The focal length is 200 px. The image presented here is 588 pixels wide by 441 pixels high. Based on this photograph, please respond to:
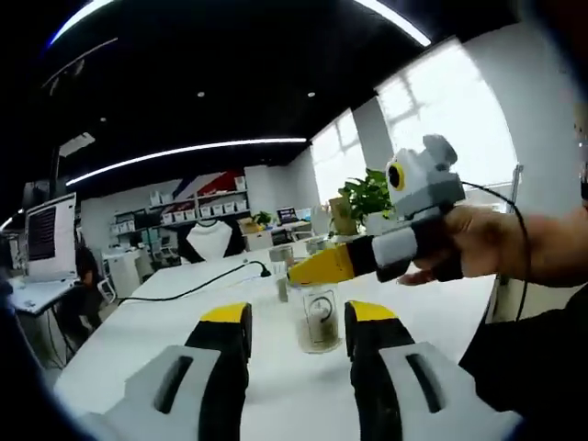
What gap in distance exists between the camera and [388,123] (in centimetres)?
236.0

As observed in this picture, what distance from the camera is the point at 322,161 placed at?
4.152 metres

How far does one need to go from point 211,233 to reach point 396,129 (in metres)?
2.612

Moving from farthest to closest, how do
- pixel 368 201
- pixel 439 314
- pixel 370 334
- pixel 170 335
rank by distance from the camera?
pixel 368 201, pixel 170 335, pixel 439 314, pixel 370 334

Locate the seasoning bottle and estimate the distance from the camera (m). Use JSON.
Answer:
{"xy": [320, 322], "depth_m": 0.143}

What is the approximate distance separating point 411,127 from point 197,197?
492.3cm

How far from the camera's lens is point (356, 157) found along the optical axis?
316.8 centimetres

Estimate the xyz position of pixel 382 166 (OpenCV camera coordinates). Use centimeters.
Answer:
(124.1, -77.8, 263.4)

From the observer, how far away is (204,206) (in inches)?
181.79

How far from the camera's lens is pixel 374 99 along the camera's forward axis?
239.6cm

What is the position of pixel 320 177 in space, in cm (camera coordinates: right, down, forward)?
(46.9, -93.8, 434.7)

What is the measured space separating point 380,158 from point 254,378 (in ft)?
9.793

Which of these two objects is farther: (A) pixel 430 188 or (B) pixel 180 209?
(B) pixel 180 209

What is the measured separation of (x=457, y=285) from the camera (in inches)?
10.68

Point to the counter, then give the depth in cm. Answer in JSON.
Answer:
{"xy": [165, 322], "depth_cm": 31.1}

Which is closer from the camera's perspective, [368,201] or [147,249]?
[368,201]

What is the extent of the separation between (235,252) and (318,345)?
113.9cm

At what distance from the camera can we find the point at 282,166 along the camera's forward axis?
18.481ft

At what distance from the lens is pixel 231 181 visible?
5.034 meters

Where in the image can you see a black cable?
(211, 280)
